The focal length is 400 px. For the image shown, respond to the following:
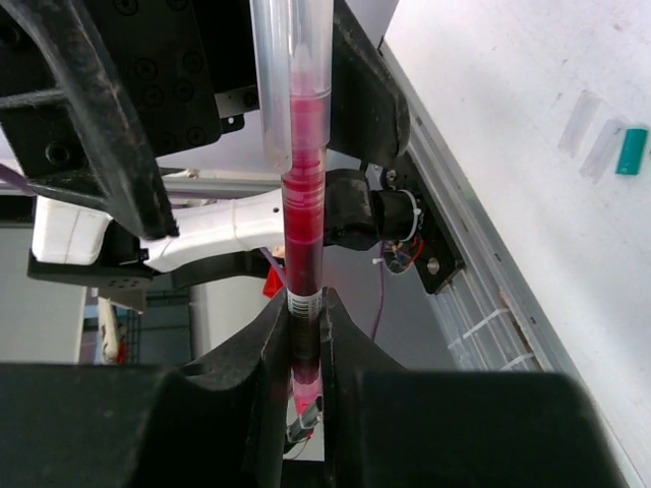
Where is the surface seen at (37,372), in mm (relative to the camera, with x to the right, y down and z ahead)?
(-25, 11, 34)

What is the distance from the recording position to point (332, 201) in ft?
1.42

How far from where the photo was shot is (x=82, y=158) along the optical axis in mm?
115

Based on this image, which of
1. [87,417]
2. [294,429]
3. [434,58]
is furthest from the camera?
[294,429]

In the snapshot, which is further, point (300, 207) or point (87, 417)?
point (300, 207)

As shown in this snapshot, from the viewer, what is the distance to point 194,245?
17.19 inches

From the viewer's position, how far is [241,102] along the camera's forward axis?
14.8 cm

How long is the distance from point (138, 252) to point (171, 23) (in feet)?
1.19

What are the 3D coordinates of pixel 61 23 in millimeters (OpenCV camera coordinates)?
(-46, -40, 69)

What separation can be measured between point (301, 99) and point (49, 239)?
0.37 metres

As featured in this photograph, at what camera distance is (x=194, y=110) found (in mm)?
136

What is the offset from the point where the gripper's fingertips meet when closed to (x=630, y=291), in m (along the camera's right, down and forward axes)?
(0.219, 0.012, 0.126)

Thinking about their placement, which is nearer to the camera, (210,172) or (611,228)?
(611,228)

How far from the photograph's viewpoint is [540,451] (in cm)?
3.0

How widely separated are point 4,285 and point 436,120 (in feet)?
10.34

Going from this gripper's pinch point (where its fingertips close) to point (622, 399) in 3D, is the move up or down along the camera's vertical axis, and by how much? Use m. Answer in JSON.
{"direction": "down", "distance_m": 0.090}

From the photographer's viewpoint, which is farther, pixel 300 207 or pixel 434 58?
pixel 434 58

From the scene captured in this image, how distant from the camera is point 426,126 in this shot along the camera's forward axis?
491mm

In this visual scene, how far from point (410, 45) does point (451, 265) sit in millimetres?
297

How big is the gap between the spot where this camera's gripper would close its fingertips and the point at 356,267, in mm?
536

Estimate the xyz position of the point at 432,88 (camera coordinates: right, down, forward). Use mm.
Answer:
(129, -194, 476)

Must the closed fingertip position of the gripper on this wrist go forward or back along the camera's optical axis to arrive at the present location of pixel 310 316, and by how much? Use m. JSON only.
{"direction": "back", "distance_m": 0.034}

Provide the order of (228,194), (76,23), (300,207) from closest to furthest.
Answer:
(76,23)
(300,207)
(228,194)

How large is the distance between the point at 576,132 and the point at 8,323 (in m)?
3.21

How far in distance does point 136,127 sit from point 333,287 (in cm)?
72.6

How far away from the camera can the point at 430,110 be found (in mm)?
482

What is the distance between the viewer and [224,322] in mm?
2485
